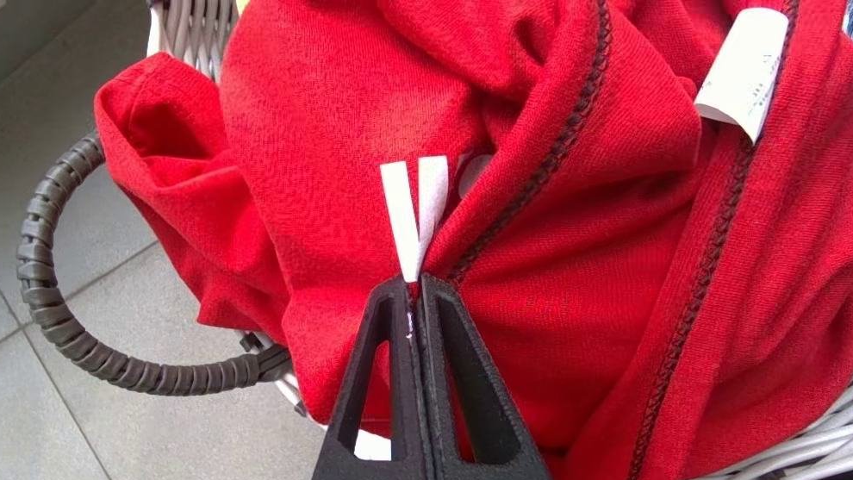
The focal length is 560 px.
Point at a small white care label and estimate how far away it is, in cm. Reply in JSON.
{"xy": [737, 87], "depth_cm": 11.9}
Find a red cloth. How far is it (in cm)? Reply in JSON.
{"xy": [676, 264], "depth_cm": 12.8}
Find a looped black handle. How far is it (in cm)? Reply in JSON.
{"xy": [152, 377], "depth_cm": 21.7}
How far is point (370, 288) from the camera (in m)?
0.132
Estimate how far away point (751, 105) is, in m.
0.118
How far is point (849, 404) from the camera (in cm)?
20.5
